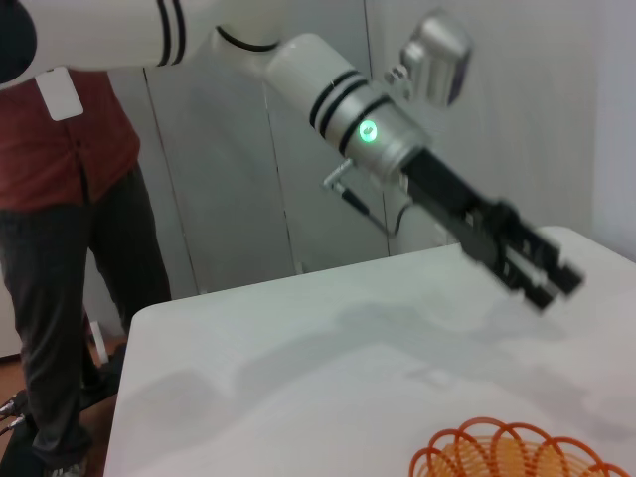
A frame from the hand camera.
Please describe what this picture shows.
A white robot arm with a dark gripper and a glowing green ring extends over a white table with an orange looped-edge basket in the foreground, while a person in a red top and dark trousers stands to the left.
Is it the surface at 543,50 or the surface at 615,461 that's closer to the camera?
The surface at 615,461
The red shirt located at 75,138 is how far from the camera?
1.123 metres
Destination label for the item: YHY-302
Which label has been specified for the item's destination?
The item's destination label is YHY-302.
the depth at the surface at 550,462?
0.392 metres
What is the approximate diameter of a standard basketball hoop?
About 46 centimetres (18 inches)
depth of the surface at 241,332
0.681 metres
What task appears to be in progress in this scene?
A robot arm moving over a table
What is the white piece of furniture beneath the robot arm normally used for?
Supporting objects or work
